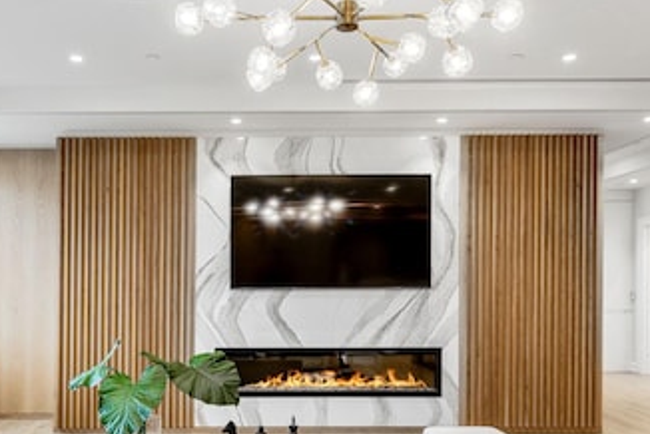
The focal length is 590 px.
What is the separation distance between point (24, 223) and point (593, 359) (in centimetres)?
506

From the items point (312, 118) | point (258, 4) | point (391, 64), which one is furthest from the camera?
point (312, 118)

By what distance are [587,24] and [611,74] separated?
100cm

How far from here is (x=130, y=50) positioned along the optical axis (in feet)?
11.7

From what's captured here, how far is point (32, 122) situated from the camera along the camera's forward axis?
14.4ft

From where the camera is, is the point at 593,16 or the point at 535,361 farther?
the point at 535,361

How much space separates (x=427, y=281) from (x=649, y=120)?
6.67ft

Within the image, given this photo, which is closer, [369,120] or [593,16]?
[593,16]

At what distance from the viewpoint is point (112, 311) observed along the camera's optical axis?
15.3 ft

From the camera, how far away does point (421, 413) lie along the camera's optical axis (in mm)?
4848

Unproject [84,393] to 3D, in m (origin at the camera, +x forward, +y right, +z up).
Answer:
(4.55, -2.01, -1.48)

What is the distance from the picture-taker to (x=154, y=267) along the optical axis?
187 inches

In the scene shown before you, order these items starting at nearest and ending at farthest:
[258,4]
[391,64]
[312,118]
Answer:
[391,64], [258,4], [312,118]

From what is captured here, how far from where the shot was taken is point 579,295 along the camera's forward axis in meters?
5.13

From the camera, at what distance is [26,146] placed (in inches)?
201

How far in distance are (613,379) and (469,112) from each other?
5024 mm

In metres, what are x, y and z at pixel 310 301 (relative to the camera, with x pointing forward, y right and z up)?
(4.85, -0.15, -0.72)

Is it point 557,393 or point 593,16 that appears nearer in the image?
point 593,16

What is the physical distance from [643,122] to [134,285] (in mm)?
4216

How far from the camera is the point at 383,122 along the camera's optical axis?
4664mm

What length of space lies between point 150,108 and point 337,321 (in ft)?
7.38

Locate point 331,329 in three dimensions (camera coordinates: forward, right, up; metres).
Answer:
(4.85, 0.04, -0.95)

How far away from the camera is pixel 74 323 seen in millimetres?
4628
